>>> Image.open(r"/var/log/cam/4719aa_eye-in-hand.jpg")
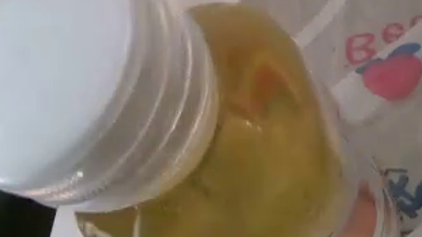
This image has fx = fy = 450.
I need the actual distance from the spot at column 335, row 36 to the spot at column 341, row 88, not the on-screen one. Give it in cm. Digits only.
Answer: 2.7
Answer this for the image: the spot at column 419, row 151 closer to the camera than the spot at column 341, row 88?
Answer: yes
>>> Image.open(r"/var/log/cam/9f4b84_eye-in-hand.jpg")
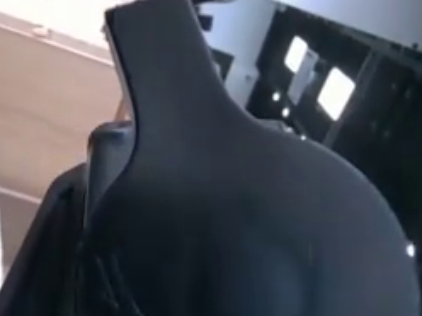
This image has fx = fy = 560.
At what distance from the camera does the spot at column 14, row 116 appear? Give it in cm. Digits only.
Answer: 84.1
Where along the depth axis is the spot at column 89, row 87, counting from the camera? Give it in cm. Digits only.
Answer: 84.4
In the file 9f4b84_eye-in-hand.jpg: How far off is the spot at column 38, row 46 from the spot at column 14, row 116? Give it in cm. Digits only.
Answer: 11.4
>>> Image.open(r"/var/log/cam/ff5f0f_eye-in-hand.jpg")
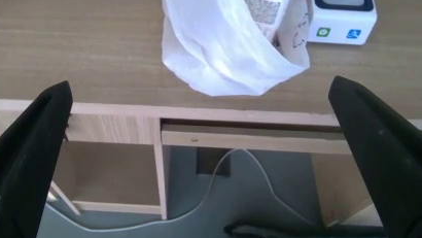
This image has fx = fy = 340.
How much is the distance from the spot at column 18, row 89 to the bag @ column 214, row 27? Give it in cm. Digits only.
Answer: 27.4
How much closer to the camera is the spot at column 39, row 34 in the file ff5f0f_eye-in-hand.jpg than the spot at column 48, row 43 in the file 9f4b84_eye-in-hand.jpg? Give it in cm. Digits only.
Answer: 33.8
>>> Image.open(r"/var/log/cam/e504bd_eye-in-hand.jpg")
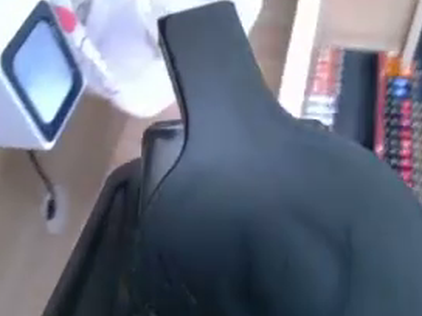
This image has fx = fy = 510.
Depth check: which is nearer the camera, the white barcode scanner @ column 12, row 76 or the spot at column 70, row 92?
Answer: white barcode scanner @ column 12, row 76
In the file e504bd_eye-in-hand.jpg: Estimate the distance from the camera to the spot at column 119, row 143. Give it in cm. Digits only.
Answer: 73.7
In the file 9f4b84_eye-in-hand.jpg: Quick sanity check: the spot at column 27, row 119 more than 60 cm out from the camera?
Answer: yes
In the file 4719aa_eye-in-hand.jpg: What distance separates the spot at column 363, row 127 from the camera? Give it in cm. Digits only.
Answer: 21.4
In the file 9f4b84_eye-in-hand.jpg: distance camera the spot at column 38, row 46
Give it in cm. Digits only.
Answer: 81.8
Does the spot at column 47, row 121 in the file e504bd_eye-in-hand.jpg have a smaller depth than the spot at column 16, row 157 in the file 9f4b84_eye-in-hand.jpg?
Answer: yes
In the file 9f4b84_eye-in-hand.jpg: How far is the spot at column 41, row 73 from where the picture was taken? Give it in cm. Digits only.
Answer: 82.9
